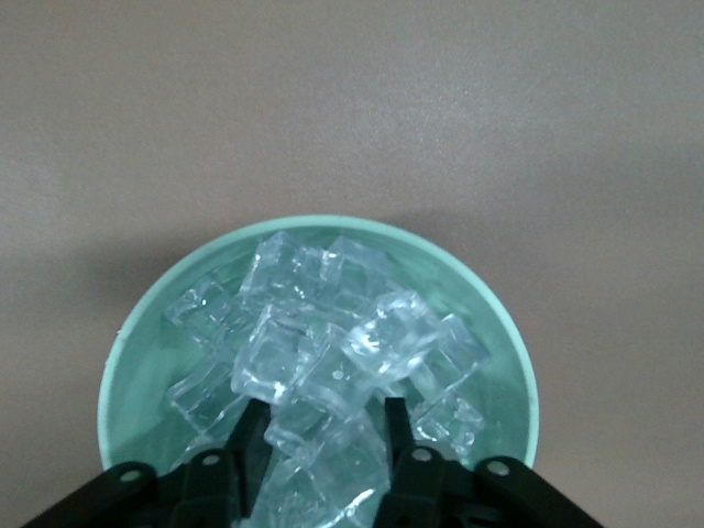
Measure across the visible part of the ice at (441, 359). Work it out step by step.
Physical size ≈ 2.7 cm
Endpoints: (414, 383), (471, 335)
Size in pixels = √((471 − 414)² + (383 − 335)²) = 75 px
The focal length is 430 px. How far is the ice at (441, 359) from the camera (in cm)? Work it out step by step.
Distance from the camera = focal length × physical size / size in pixels = 430 × 2.7 / 75 = 15.5 cm
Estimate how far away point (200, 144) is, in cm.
16.7
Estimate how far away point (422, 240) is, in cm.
12.7
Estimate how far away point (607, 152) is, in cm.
17.2
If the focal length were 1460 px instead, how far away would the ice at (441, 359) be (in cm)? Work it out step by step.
Distance from the camera = focal length × physical size / size in pixels = 1460 × 2.7 / 75 = 52.6 cm
